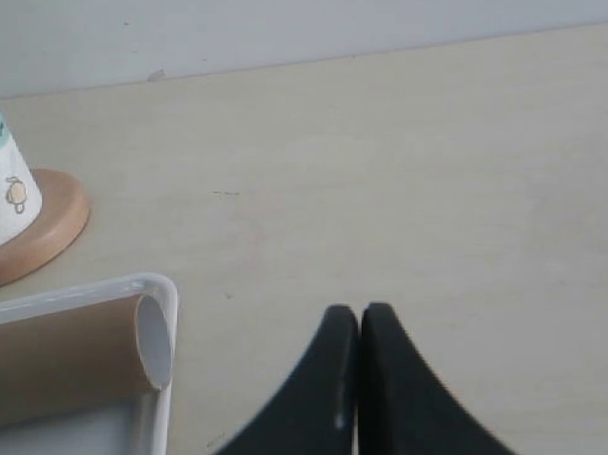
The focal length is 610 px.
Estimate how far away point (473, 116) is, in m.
0.538
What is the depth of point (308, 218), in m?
0.443
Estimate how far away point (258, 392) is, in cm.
32.3
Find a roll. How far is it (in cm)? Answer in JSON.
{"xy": [99, 354], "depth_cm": 29.2}
